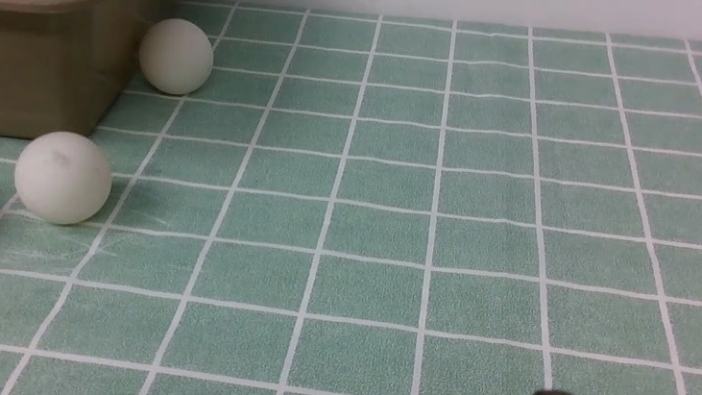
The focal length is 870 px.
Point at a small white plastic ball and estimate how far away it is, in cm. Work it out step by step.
Location: (61, 172)
Endpoints: (14, 177), (110, 177)
Size in the image = 110 - 14 = 96 px
True size ≈ 3.9 cm
Depth = focal length × true size / size in the image = 870 × 3.9 / 96 = 35.3 cm
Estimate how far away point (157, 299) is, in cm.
33.9
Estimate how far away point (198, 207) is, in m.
0.388
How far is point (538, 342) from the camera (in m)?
0.326
